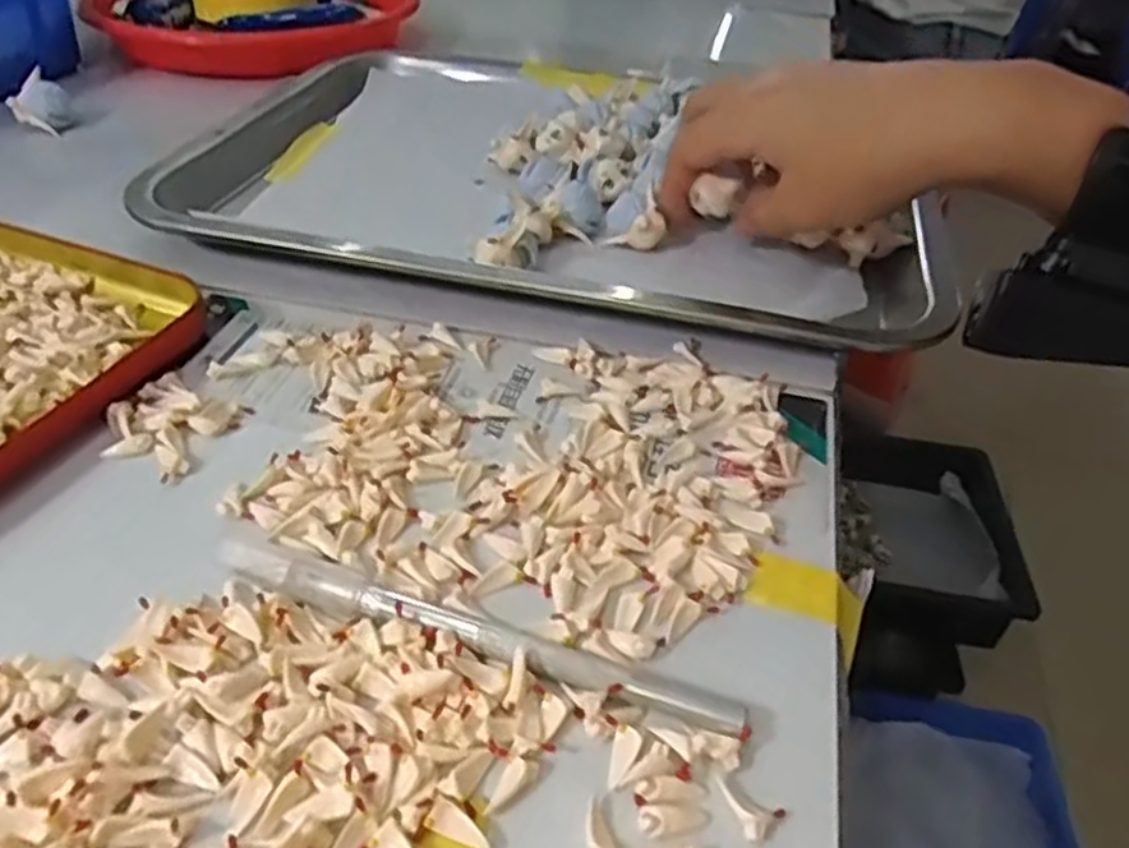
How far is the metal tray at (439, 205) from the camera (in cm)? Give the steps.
Opposite edges: (140, 174), (961, 314)
Actual span ≈ 41.2 cm
Span in the image = sqrt((961 - 140)^2 + (314 - 174)^2) = 833 px
Focal length ≈ 880 px
Distance = focal length * actual span / span in the image = 880 * 41.2 / 833 = 43.5 cm
